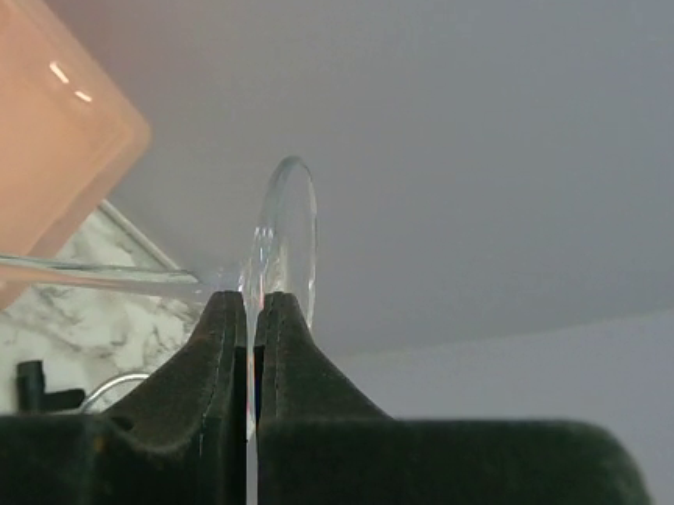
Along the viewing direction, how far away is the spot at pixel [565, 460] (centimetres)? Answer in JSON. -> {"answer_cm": 3.4}
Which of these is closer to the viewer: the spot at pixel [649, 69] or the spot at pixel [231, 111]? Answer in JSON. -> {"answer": "spot at pixel [649, 69]"}
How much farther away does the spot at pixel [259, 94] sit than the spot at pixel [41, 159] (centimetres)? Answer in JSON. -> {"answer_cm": 13.0}
